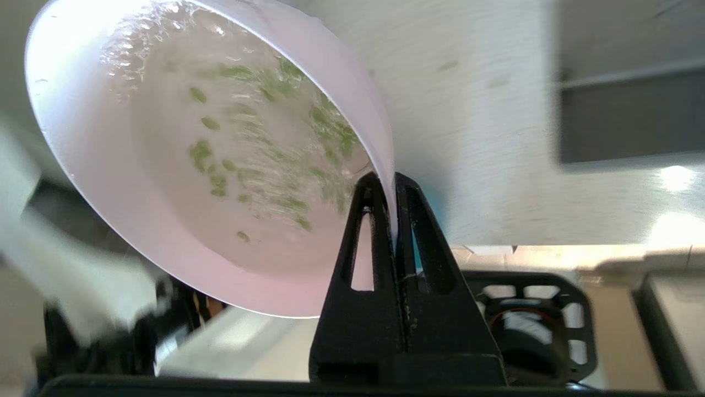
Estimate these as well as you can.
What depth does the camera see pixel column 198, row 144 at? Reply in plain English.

The depth is 0.159 metres.

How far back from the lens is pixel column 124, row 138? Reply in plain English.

I'd estimate 0.144 metres.

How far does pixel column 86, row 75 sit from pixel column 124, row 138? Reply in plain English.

It's about 0.029 metres.

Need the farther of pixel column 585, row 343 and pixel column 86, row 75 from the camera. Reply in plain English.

Probably pixel column 585, row 343.

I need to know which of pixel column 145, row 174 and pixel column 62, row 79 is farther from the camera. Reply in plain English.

The more distant is pixel column 145, row 174.

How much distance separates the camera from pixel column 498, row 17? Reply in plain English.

It's roughly 0.331 metres from the lens.

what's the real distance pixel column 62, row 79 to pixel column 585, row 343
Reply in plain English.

It's about 0.529 metres.

